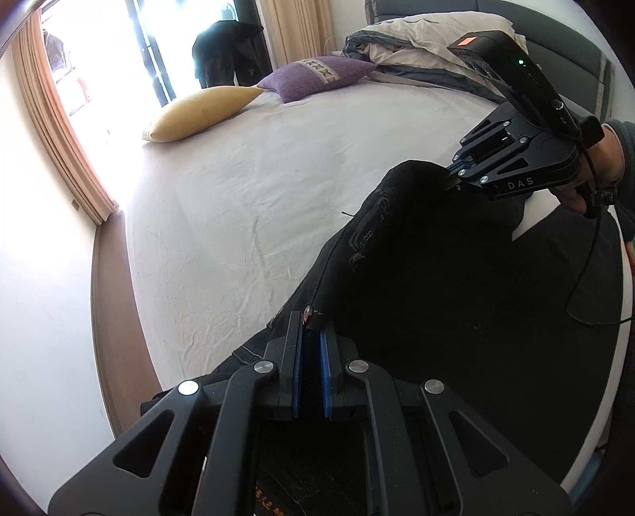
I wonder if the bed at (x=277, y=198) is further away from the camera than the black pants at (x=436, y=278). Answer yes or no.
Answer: yes
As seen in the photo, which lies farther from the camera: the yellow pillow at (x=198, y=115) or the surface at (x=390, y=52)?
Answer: the surface at (x=390, y=52)
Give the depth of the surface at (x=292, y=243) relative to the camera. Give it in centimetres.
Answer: approx. 32 centimetres
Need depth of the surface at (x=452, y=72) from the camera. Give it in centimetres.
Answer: approx. 75 centimetres
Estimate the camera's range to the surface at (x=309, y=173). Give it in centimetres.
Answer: approx. 42 centimetres
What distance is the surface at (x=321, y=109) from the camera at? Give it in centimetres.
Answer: approx. 67 centimetres
